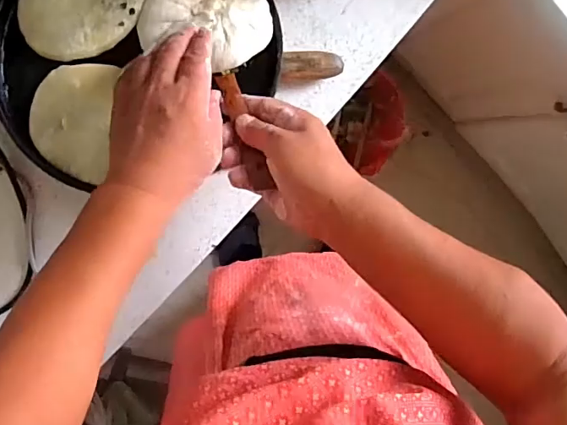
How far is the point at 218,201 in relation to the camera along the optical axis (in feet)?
1.877

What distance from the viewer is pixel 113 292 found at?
351mm

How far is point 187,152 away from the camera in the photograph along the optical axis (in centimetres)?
38.1

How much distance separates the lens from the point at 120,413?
44.61 inches

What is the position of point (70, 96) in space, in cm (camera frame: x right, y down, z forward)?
(-20.7, -11.6, 47.7)

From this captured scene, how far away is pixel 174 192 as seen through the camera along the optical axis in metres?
0.382

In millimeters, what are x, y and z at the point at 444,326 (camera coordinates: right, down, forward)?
(127, 86, 386)

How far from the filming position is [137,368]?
1.364 m

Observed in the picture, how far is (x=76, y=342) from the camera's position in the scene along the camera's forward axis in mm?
326

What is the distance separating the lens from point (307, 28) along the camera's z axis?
0.566m

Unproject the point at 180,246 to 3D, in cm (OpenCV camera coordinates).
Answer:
(-11.3, 3.7, 56.7)

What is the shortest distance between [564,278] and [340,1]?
129.5cm

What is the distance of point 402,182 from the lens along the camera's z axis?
1607 millimetres

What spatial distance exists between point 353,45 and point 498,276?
0.322 m
